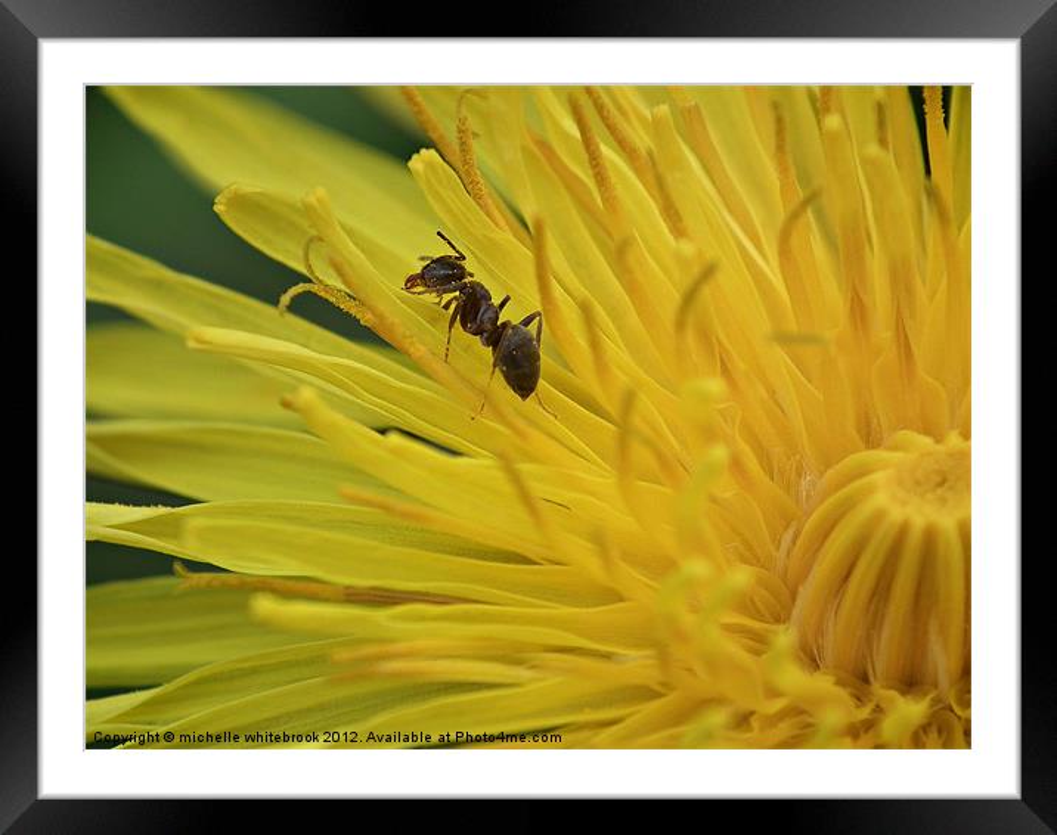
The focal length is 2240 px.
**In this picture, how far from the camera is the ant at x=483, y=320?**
Approximately 5.3 cm.

